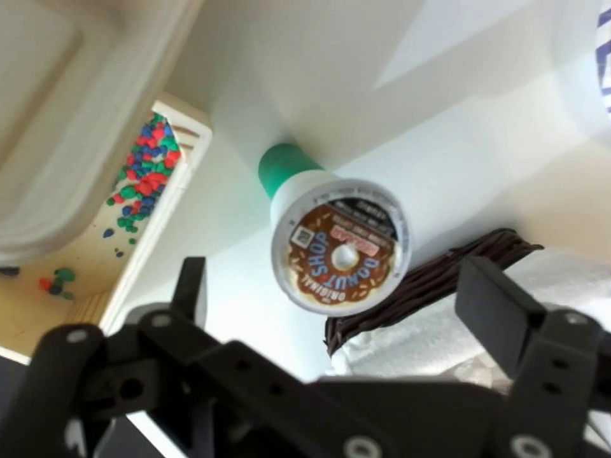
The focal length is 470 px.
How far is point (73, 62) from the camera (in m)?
0.164
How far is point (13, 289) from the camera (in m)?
0.249
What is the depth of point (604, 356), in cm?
10.7
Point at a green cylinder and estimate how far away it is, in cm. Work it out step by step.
Location: (285, 161)
Endpoints: (260, 179), (304, 153)
Span in pixels = sqrt((304 - 260)^2 + (179 - 153)^2) = 51 px
Real span ≈ 2.6 cm
Depth = focal length * real span / span in pixels = 470 * 2.6 / 51 = 24.0 cm
